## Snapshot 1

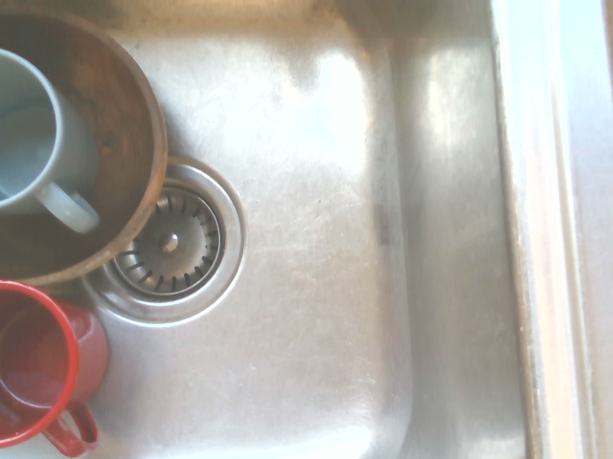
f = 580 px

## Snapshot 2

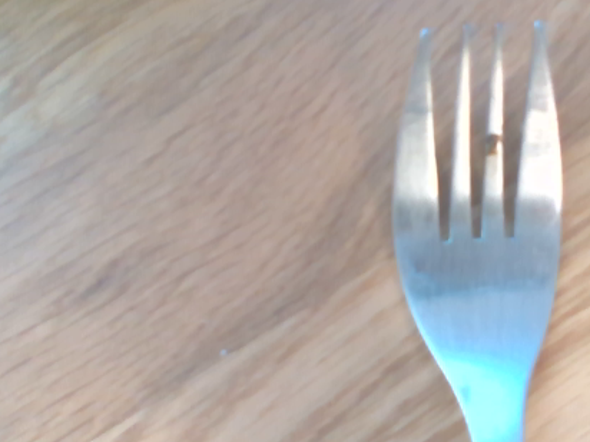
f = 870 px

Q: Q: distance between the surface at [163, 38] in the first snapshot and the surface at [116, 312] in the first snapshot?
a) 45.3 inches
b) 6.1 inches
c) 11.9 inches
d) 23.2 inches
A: b
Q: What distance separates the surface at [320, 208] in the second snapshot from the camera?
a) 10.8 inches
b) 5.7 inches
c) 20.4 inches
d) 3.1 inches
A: b
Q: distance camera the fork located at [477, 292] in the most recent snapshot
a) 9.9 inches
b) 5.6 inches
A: b
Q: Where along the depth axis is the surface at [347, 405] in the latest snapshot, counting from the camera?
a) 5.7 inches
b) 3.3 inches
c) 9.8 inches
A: a
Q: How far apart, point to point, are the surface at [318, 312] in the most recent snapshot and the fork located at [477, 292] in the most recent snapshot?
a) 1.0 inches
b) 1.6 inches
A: a
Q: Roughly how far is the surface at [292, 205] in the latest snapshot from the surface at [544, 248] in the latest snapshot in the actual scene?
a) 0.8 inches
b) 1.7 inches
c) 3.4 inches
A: b
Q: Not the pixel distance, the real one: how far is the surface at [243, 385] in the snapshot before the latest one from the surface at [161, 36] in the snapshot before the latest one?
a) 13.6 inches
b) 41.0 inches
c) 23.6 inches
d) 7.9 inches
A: d
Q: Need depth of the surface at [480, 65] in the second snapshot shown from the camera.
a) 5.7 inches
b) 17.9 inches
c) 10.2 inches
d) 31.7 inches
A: a
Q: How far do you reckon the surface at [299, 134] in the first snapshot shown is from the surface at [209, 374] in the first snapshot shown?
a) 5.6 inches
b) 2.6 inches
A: a
